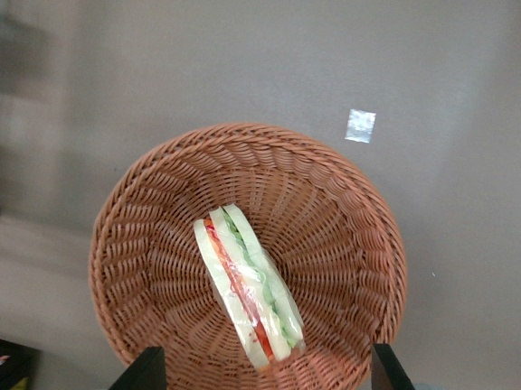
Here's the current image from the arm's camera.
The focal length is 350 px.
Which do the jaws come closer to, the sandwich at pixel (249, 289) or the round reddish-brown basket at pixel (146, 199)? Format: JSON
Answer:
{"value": "sandwich"}
